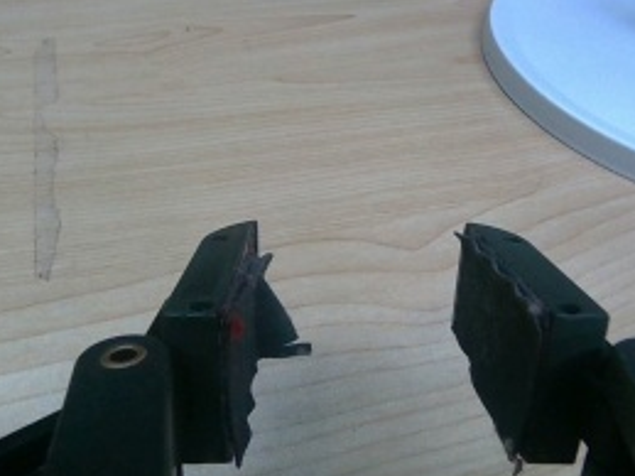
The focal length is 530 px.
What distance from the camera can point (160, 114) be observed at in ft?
0.74

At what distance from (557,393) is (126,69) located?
0.23 m

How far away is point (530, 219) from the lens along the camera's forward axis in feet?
0.65

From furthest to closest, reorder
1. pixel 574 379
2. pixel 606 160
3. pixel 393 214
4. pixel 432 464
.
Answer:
pixel 606 160 > pixel 393 214 > pixel 432 464 > pixel 574 379

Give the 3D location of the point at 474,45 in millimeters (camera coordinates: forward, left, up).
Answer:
(277, -81, 99)

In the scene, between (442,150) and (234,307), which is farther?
(442,150)

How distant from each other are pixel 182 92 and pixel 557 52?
0.17 metres

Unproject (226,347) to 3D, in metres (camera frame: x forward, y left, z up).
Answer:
(0.076, 0.013, -0.016)

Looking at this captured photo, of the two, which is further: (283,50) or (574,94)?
(283,50)

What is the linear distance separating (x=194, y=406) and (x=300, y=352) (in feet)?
0.25

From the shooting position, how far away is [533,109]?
23.4 cm

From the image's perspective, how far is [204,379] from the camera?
76 millimetres

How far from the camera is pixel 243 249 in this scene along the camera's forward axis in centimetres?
9.5

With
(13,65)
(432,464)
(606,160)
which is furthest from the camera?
(13,65)

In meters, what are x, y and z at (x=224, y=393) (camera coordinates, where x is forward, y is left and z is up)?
(0.076, 0.014, -0.023)

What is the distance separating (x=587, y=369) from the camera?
0.246ft

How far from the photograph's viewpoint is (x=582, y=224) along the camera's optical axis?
19.7 centimetres

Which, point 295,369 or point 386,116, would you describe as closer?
point 295,369

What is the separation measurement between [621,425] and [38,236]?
177mm

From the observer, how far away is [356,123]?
22.9 centimetres

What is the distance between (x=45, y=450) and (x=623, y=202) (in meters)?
0.21

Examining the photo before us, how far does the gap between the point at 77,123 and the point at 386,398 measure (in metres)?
0.17

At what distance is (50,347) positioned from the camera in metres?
0.15
